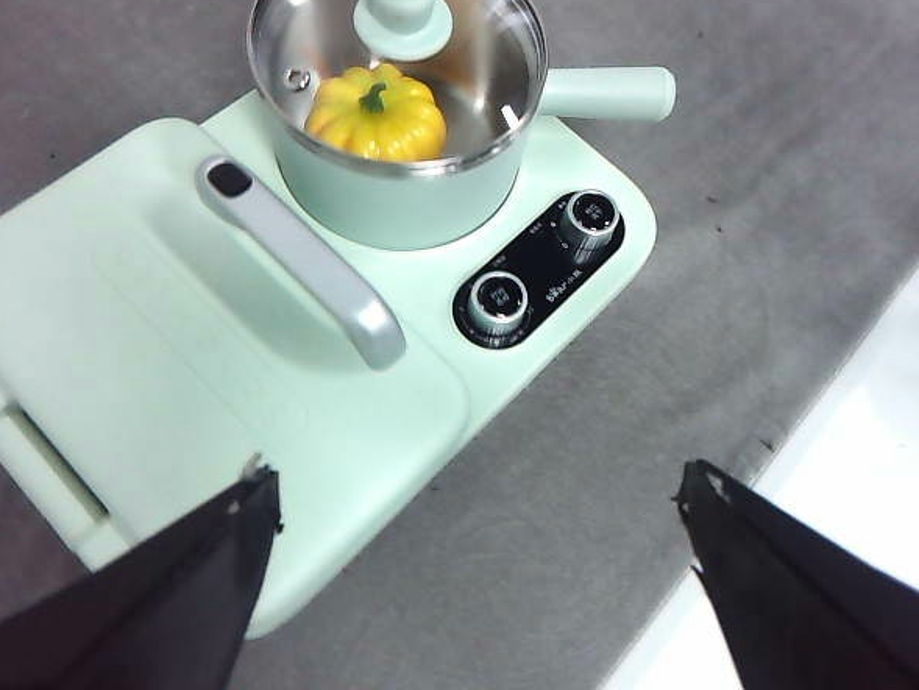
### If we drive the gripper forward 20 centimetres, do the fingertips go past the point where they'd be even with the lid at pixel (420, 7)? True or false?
false

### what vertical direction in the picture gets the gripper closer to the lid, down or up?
up

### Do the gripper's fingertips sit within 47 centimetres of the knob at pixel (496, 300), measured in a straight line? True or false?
true

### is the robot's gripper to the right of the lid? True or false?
true

